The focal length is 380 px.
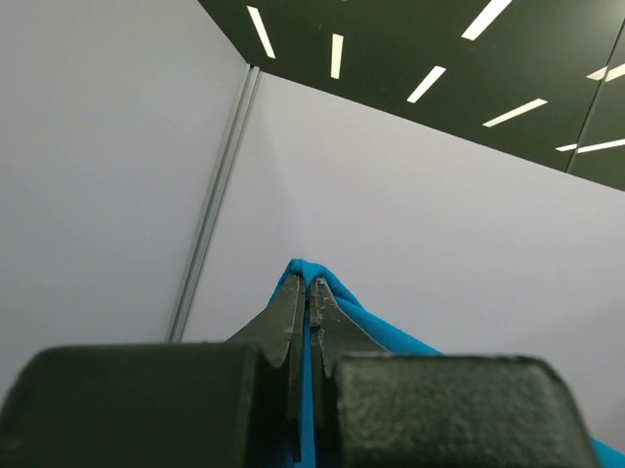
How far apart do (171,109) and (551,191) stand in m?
0.756

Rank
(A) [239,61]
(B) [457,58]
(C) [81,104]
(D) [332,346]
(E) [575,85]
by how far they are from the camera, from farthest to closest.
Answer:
(B) [457,58]
(E) [575,85]
(A) [239,61]
(C) [81,104]
(D) [332,346]

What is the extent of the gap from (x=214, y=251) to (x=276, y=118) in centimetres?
31.6

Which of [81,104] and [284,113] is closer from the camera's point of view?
[81,104]

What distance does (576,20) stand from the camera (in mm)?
1866

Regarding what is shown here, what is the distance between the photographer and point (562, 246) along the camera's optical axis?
31.42 inches

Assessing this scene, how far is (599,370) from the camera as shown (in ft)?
2.671

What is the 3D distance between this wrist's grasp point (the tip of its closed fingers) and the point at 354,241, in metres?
0.673

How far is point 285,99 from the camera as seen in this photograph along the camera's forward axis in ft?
2.633

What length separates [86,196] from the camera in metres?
0.464

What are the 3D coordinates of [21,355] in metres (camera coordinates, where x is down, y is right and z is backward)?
(0.134, -0.331, -0.427)

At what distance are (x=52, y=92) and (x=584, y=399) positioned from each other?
1.083 m

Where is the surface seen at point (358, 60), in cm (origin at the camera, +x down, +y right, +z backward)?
(-143.7, 36.5, -307.6)

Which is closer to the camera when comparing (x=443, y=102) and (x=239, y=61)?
(x=239, y=61)

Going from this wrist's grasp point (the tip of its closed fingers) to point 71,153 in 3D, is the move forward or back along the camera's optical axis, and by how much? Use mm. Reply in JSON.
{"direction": "forward", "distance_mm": 273}

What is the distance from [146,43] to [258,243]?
0.439 m

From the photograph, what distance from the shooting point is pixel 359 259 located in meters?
0.819

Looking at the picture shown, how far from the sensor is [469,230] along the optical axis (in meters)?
0.804

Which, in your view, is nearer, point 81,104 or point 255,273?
point 81,104

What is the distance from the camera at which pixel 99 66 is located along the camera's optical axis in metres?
0.426

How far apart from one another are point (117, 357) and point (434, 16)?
2757mm

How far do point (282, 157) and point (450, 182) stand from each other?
0.358 metres

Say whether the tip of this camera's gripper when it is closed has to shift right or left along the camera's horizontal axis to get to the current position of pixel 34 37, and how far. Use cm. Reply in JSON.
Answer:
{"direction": "left", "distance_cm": 25.4}

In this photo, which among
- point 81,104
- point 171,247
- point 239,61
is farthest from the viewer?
point 239,61

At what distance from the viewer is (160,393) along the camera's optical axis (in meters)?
0.033

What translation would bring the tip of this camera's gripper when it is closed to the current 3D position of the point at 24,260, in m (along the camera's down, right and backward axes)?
(0.005, -0.306, -0.251)

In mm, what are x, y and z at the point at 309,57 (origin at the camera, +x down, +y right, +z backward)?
(-1624, -44, -3401)
